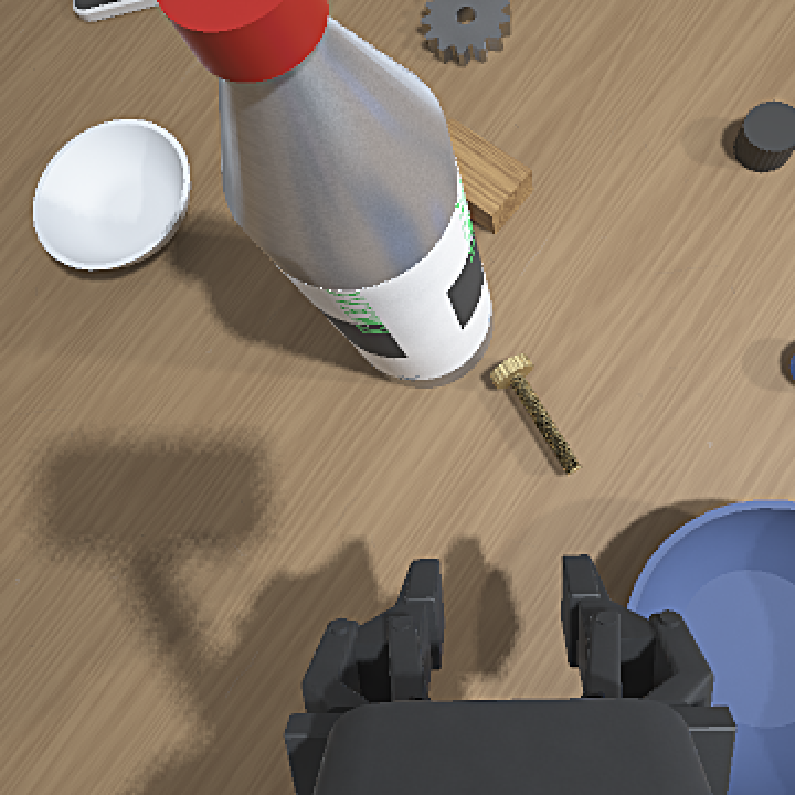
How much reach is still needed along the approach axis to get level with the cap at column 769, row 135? 159 mm
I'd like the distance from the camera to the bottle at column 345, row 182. 151 mm
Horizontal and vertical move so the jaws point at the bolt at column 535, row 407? right by 17 mm, up by 17 mm
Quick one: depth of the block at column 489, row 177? 296 mm
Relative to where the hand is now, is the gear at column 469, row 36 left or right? left
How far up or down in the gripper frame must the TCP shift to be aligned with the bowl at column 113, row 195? up by 99 mm
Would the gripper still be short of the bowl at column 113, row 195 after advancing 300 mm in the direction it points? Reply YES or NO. NO
